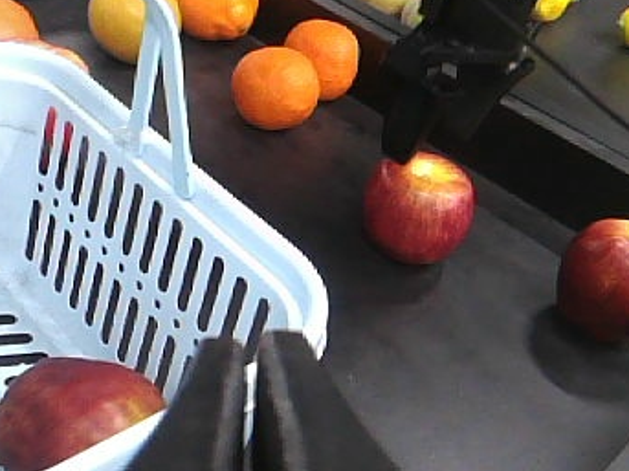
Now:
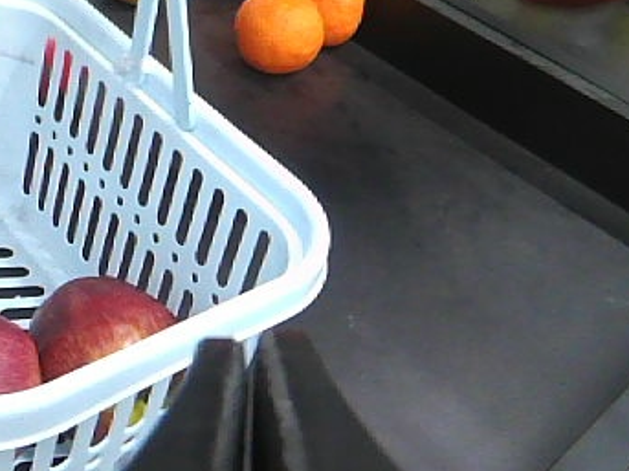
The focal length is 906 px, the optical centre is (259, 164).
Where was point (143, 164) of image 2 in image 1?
[144, 232]
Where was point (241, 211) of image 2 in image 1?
[240, 279]
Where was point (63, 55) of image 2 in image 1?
[63, 125]
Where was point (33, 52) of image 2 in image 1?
[35, 122]
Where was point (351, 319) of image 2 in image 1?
[352, 378]
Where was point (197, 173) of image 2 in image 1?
[196, 241]
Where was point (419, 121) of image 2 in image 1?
hidden
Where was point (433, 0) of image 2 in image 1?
hidden
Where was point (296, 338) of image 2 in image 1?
on the gripper
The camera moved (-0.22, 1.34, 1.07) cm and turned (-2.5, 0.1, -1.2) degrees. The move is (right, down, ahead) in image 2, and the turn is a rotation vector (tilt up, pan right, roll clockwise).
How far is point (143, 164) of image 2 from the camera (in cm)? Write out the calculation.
Match in image 1: (144, 232)
Lens distortion: small
Corrected for the turn = (144, 232) rotated by (2.5, -0.1, 1.2) degrees = (142, 190)
Shift in y = 190 - 164 = 26 px
Pixels from centre = 190 - 164 = 26 px
Depth = (focal length * move down - pixels from centre * move ahead) / shift = (906 * 1.34 - 26 * 1.07) / 26 = (1214.04 - 27.82) / 26 = 1186.22 / 26 = 45.6 cm
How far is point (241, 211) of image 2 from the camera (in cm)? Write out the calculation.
Match in image 1: (240, 279)
Lens distortion: small
Corrected for the turn = (240, 279) rotated by (2.5, -0.1, 1.2) degrees = (237, 239)
Shift in y = 239 - 211 = 28 px
Pixels from centre = 239 - 164 = 75 px
Depth = (focal length * move down - pixels from centre * move ahead) / shift = (906 * 1.34 - 75 * 1.07) / 28 = (1214.04 - 80.25) / 28 = 1133.79 / 28 = 40.5 cm
